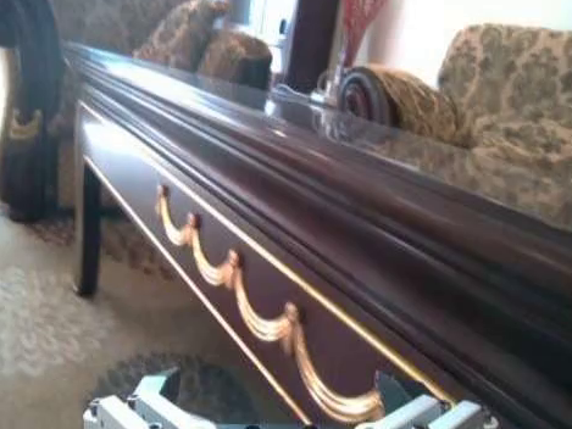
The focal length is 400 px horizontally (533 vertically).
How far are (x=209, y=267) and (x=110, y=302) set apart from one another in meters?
0.720

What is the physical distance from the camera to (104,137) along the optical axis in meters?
0.849

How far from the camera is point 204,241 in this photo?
0.523 m

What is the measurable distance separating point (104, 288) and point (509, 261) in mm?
1153

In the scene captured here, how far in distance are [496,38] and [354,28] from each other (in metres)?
1.084

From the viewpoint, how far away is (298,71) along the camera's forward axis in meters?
3.128

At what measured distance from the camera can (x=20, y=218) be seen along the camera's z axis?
1353 millimetres

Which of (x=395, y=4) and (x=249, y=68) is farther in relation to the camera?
(x=395, y=4)

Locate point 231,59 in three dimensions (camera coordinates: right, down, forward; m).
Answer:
(-0.243, -0.505, 1.743)

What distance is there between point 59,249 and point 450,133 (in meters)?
1.839

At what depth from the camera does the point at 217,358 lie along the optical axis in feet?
3.306

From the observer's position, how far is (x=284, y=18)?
344.0 cm

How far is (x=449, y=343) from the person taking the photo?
0.265 meters

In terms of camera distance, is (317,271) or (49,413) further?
(49,413)

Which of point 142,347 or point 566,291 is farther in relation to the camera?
point 142,347

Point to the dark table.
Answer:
(371, 255)

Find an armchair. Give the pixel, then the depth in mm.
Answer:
(517,87), 1957 mm

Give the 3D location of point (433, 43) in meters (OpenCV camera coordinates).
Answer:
(0.894, -0.781, 2.558)

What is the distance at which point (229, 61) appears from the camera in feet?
5.714
